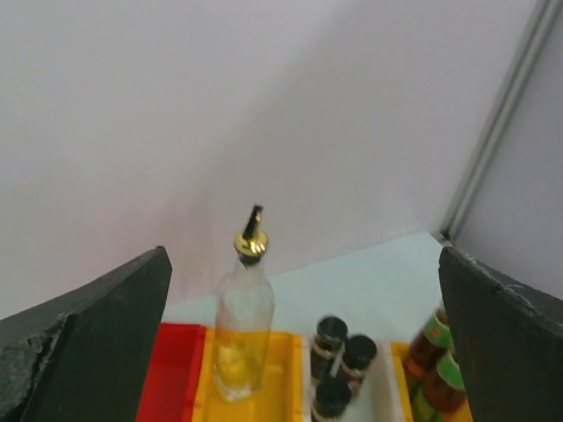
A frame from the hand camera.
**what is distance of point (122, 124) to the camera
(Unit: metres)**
Its depth is about 0.51 m.

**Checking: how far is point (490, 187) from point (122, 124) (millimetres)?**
approx 689 mm

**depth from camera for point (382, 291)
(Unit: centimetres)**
Estimated at 80 cm.

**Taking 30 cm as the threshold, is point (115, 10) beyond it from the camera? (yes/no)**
yes

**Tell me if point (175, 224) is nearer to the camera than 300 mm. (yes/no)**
no

